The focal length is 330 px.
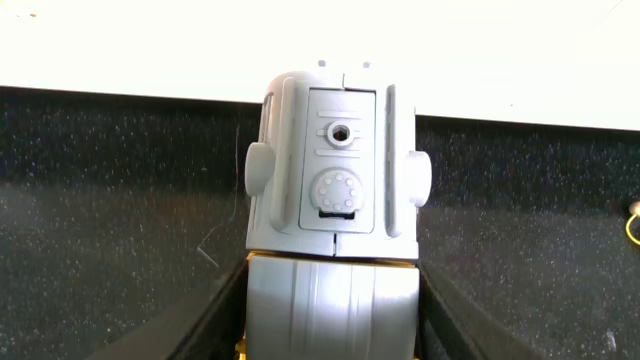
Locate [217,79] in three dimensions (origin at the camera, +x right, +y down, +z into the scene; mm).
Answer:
(-49, -52, 165)

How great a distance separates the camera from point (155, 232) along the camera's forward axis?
0.225 m

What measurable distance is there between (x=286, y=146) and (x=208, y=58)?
4.33 inches

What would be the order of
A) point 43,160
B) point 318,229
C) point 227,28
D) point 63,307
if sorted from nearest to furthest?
point 318,229 → point 227,28 → point 63,307 → point 43,160

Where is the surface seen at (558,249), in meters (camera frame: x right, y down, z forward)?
(0.183, 0.051, 0.239)

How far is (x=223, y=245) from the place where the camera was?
0.735 feet

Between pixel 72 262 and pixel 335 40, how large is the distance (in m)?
0.219

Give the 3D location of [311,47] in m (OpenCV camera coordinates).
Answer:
(-0.001, -0.073, 0.177)

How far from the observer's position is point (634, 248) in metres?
0.243

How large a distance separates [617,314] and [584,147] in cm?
13.5

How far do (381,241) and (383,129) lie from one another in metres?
0.030

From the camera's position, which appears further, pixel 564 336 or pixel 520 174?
pixel 520 174

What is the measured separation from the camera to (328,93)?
3.54 inches

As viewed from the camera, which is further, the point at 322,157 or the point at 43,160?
the point at 43,160

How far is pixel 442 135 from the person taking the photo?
27.3cm

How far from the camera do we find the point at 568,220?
0.249 meters

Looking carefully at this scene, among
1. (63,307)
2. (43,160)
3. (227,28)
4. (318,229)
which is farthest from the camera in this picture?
(43,160)

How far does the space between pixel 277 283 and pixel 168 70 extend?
136 millimetres

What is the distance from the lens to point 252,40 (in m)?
0.176

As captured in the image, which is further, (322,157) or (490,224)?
(490,224)

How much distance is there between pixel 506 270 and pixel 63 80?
29.6 cm

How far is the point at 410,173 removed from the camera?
0.281ft

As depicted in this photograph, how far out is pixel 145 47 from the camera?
0.557ft
